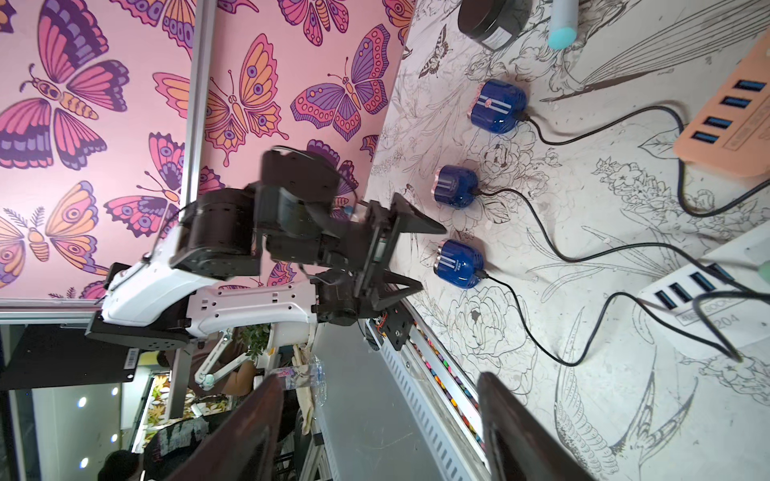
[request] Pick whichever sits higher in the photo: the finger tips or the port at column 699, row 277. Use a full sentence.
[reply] The port at column 699, row 277 is higher in the photo.
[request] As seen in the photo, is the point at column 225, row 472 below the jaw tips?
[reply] Yes.
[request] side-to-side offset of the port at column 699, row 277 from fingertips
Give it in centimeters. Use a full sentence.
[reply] The arm's lateral step to align the jaws with the port at column 699, row 277 is 21.1 cm to the right.
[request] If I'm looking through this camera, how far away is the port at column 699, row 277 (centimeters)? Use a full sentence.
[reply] From the viewpoint of this photo, the port at column 699, row 277 is 17.8 cm away.
